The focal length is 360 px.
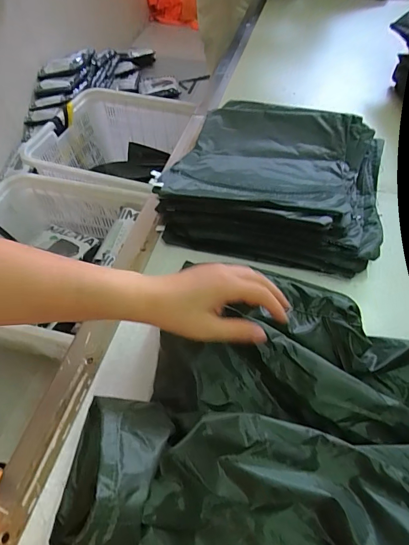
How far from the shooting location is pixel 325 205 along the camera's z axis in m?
0.496

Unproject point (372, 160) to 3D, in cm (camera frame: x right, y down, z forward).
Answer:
(29.5, -19.6, 63.6)

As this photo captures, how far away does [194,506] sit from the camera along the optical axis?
0.312 m

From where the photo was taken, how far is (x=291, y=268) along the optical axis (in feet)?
1.706

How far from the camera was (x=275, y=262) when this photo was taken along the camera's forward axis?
52.7 cm

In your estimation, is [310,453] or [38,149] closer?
[310,453]

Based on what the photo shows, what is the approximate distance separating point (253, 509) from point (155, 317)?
0.609ft

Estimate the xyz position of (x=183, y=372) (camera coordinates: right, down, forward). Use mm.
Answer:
(-23, 109, 394)

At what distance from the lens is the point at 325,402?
1.195 feet

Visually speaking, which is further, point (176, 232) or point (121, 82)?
point (121, 82)

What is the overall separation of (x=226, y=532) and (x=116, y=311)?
21.2cm

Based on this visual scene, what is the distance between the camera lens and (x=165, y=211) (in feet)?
1.832

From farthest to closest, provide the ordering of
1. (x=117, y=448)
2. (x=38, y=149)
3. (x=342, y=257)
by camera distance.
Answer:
(x=38, y=149) > (x=342, y=257) > (x=117, y=448)

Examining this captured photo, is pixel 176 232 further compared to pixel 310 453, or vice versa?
pixel 176 232

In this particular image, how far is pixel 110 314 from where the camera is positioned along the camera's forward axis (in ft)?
1.054

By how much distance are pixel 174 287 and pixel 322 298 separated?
0.648 ft

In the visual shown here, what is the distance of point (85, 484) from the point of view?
1.052 ft

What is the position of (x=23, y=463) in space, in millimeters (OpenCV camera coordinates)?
(-187, 197, 373)

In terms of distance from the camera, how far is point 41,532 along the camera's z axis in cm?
34.0

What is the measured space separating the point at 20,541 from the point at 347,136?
2.376 ft

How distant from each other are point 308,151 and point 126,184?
757 millimetres

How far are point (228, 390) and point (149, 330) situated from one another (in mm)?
131

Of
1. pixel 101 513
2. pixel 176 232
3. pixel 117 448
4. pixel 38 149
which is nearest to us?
pixel 101 513
